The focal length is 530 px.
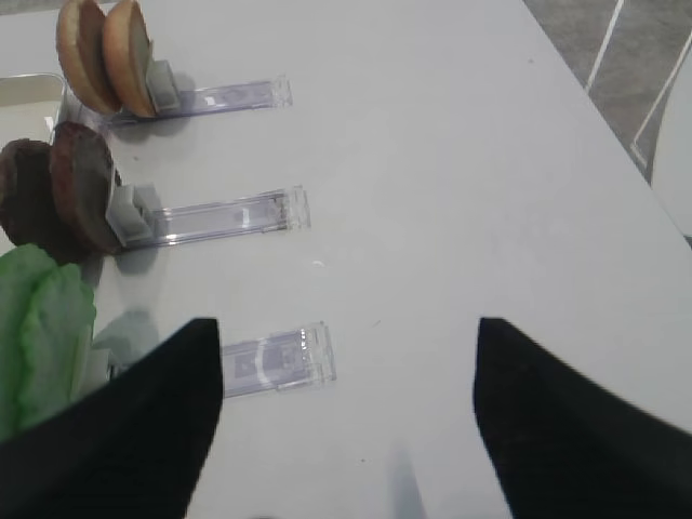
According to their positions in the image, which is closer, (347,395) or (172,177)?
(347,395)

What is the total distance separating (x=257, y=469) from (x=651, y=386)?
0.23 meters

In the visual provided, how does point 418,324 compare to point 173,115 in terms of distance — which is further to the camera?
point 173,115

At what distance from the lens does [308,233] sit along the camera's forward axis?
38.3cm

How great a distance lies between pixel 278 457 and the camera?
29.0 centimetres

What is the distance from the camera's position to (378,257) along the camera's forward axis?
1.214 ft

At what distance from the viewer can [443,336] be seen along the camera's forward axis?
33.3 cm

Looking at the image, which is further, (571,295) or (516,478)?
(571,295)

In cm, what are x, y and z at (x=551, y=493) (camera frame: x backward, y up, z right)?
(-8.4, -3.9, 3.2)

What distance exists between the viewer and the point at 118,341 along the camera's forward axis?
32.9 centimetres

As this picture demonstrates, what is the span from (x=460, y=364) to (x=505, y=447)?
0.23 meters

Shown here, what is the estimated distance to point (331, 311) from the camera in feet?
1.12

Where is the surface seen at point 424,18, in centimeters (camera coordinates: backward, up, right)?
(-55.2, 23.3, 7.8)

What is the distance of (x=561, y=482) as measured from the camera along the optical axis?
80mm

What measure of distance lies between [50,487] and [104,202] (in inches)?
12.34

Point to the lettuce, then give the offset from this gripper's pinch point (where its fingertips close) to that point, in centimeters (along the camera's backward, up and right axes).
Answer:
[43,336], offset (-10.3, -1.4, -12.9)

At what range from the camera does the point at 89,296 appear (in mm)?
279

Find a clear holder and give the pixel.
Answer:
(276,358)

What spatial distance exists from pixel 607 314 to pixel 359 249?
16.8cm
